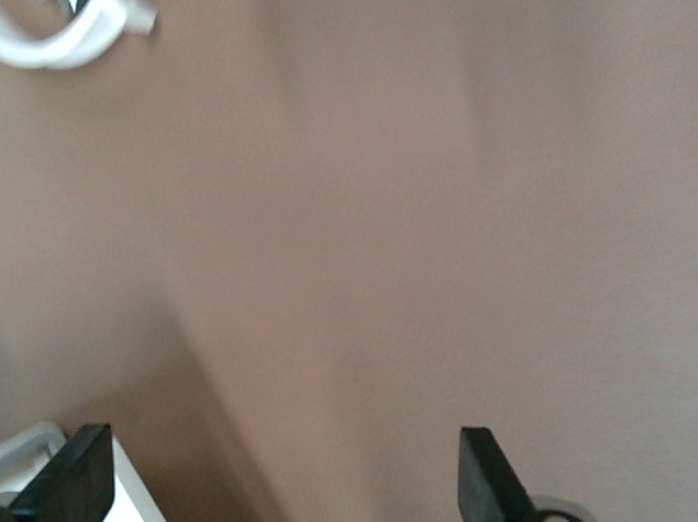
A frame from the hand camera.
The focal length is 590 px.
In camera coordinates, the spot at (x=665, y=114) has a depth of 23.6 cm.
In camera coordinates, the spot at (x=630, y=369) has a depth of 27.0 cm.
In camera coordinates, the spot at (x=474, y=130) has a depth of 26.8 cm.
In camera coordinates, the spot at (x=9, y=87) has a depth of 38.4 cm.
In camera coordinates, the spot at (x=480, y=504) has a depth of 13.4 cm.
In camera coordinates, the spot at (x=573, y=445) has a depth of 29.1 cm.
